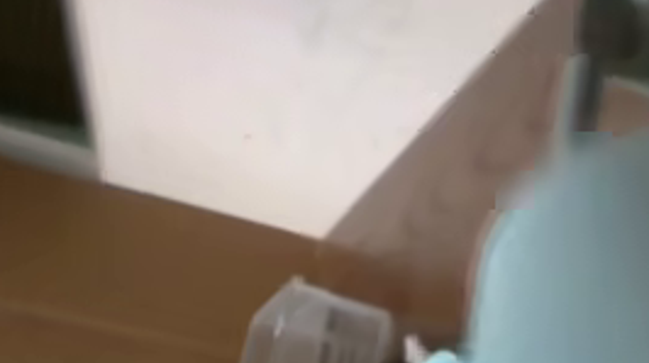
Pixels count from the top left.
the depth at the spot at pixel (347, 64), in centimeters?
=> 76.3 centimeters
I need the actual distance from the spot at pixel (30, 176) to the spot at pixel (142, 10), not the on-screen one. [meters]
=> 0.608 meters
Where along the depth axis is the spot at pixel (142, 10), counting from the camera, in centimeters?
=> 77.6 centimeters
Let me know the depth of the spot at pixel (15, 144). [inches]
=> 51.5 inches
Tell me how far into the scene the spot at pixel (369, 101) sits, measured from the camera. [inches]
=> 32.4 inches
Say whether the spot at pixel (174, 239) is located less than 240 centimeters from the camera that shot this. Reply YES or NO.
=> YES
